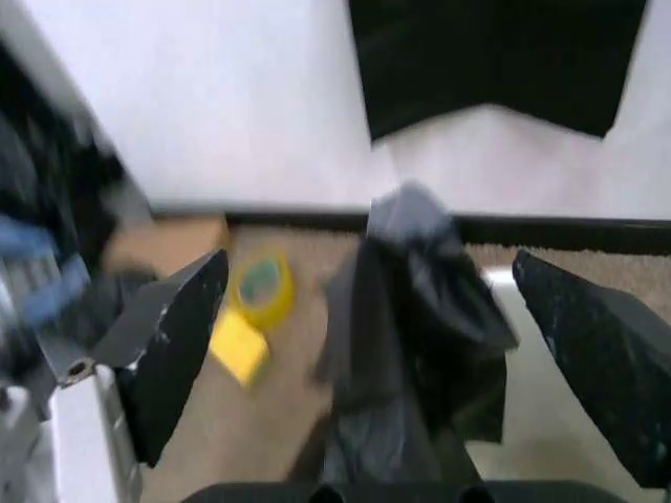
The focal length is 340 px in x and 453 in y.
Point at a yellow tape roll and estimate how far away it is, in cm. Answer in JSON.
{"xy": [262, 285], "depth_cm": 67.9}
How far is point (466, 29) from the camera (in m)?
0.390
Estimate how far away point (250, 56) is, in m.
0.527
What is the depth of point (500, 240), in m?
0.578
